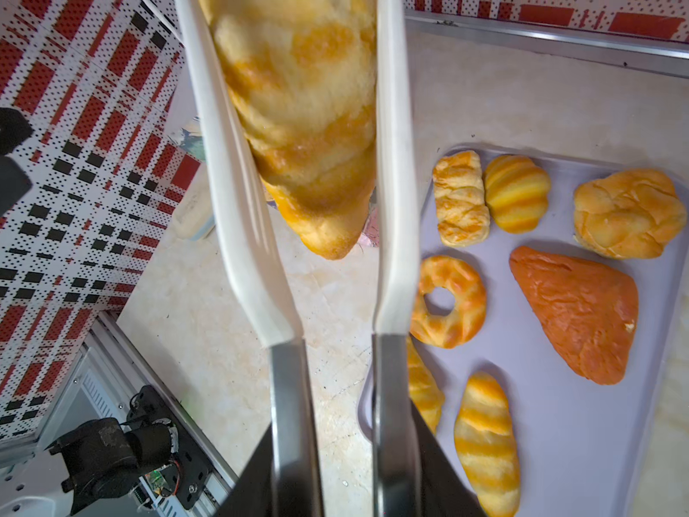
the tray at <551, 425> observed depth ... 0.31 meters
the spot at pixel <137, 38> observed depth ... 0.48 meters
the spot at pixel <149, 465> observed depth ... 0.43 meters
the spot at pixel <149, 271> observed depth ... 0.59 meters
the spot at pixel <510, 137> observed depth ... 0.38 meters
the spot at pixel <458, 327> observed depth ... 0.34 meters
